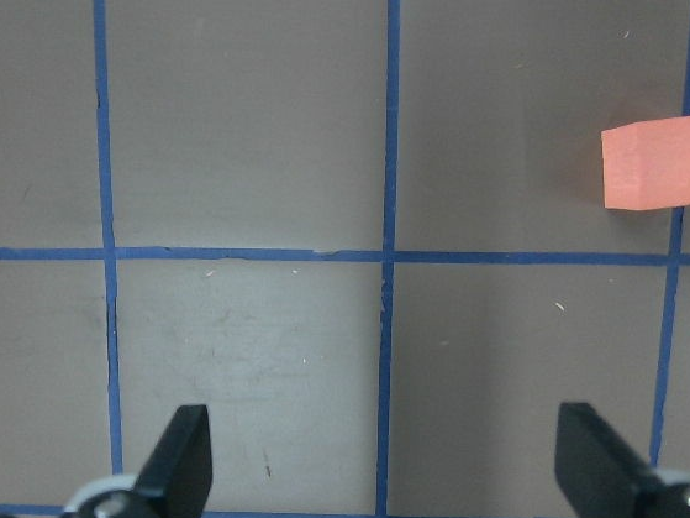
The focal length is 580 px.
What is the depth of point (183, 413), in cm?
13.7
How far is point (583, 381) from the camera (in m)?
0.501
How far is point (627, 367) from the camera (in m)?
0.498
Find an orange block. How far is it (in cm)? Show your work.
Pixel: (658, 162)
Opposite edges: (656, 120), (665, 207)
Size in the image = √((665 - 656)² + (207 - 120)²) = 87 px
Real size ≈ 6.3 cm
Depth = focal length · real size / size in the image = 580 · 6.3 / 87 = 42.0 cm
